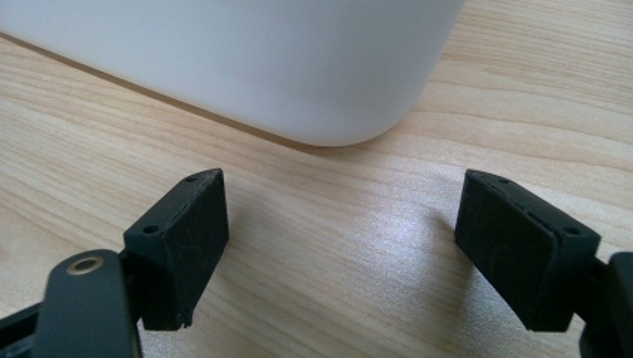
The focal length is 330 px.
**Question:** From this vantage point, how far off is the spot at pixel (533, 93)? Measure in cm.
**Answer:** 13.3

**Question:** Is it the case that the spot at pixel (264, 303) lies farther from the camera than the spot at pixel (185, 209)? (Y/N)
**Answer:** Y

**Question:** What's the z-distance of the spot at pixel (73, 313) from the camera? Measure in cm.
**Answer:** 4.4

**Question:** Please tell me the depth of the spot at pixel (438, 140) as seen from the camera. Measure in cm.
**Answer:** 12.1

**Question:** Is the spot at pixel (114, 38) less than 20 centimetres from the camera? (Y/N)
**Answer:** Y

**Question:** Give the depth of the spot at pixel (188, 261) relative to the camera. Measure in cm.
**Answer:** 6.4

